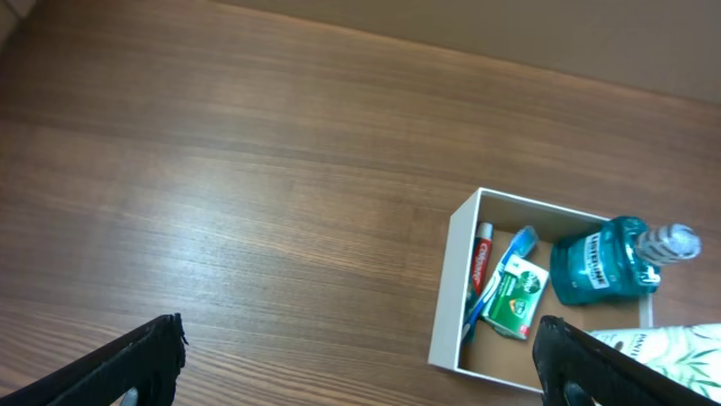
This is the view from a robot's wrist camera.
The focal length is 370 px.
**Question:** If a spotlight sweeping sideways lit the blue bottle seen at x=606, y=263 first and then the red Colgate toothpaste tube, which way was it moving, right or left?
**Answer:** Left

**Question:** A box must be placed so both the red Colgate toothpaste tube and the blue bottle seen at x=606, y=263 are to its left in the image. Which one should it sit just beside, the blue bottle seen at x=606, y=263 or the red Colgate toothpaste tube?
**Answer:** The blue bottle

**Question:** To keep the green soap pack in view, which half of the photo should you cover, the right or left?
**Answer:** Left

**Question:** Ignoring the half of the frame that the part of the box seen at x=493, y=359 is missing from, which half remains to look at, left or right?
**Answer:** Right

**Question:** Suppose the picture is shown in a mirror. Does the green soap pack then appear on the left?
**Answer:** Yes

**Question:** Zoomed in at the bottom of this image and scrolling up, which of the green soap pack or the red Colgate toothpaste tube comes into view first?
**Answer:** The green soap pack

